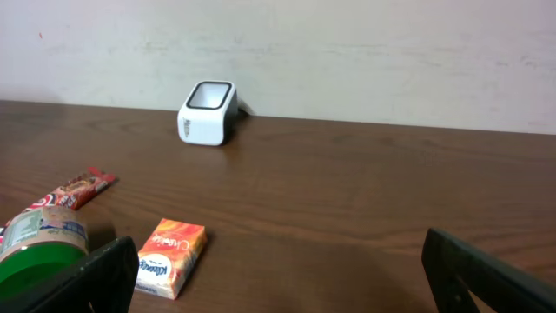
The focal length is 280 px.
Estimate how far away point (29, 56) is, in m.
0.688
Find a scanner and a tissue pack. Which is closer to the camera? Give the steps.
Scanner: pixel (208, 113), depth ≈ 49.2 cm
Tissue pack: pixel (170, 256), depth ≈ 26.7 cm
Compare the depths: 26.7 < 49.2
Closer: tissue pack
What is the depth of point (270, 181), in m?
0.421
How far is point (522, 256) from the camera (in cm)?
29.5
